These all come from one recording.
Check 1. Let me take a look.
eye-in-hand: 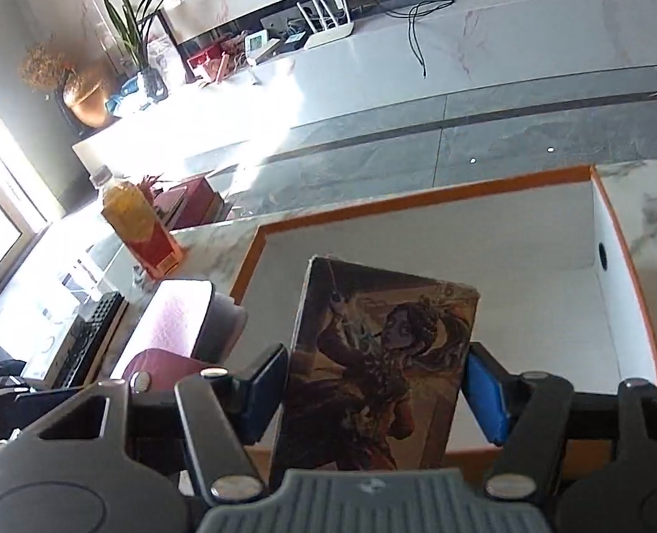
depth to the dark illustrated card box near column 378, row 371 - 12.6 cm
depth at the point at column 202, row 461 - 6.5 cm
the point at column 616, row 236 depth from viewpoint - 25.2 cm
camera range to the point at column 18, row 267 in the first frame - 225.8 cm
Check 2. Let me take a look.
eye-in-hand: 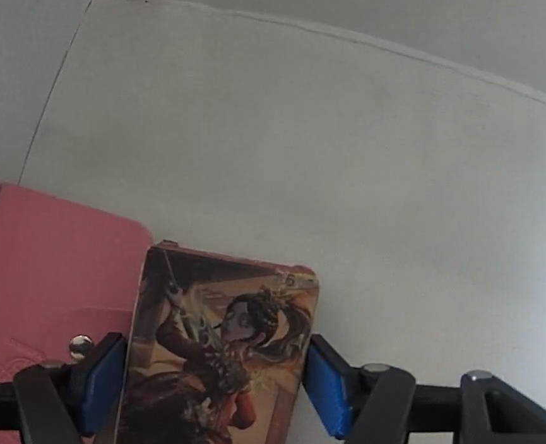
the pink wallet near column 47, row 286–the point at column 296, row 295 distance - 9.6 cm
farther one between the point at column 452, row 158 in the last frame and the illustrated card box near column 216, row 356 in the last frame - The point at column 452, row 158 in the last frame
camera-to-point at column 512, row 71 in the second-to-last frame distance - 145.9 cm
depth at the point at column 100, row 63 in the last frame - 19.9 cm
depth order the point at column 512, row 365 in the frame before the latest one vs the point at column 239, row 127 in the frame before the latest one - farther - The point at column 239, row 127 in the frame before the latest one
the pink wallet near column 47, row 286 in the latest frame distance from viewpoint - 16.3 cm
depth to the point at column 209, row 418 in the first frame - 7.9 cm
